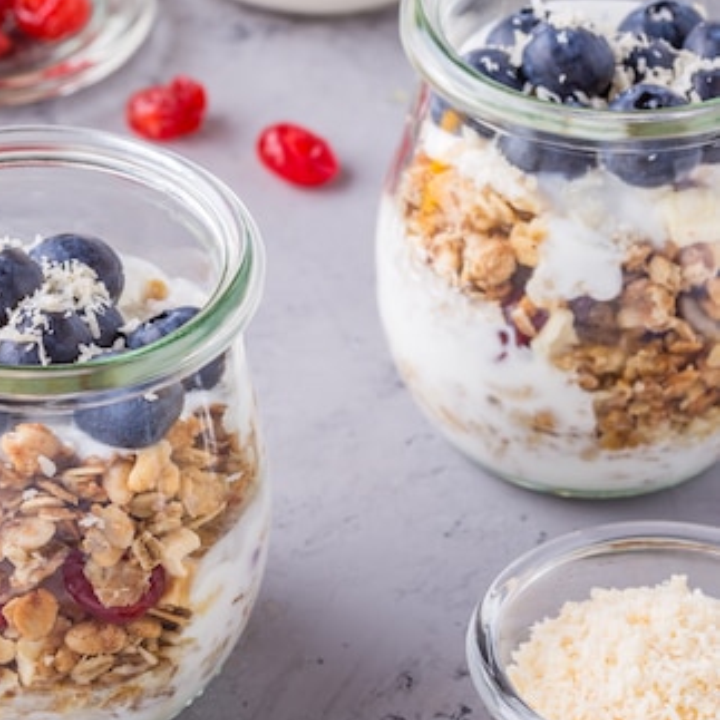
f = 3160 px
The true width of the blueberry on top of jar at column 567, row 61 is 1.5 centimeters.
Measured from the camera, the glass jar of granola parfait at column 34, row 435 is 46.0 centimeters away.
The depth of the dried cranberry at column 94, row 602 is 46.7 centimeters.
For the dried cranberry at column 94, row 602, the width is 1.0 centimeters.
